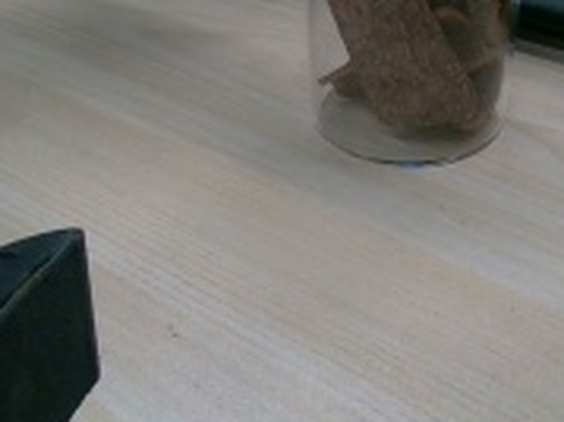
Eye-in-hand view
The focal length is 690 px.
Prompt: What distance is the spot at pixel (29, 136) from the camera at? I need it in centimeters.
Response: about 23.8 centimeters

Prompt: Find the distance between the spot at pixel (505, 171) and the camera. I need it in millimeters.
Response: about 201 millimeters

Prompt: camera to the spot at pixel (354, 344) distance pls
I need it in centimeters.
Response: about 15.8 centimeters

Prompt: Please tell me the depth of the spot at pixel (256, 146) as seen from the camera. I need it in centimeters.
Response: about 22.3 centimeters

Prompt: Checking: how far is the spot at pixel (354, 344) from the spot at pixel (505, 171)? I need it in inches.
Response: about 3.1 inches

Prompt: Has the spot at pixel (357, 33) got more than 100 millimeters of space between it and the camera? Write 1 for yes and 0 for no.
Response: 1

